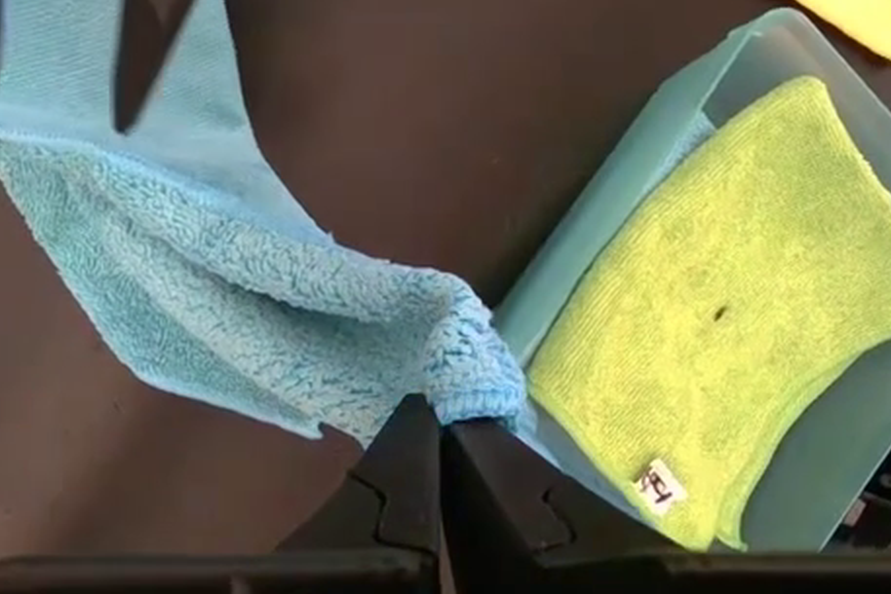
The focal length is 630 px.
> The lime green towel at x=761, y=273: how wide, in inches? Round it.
7
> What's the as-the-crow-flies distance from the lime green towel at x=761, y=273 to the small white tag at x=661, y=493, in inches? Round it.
5
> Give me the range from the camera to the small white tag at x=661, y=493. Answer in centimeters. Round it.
29
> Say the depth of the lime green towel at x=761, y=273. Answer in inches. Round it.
12
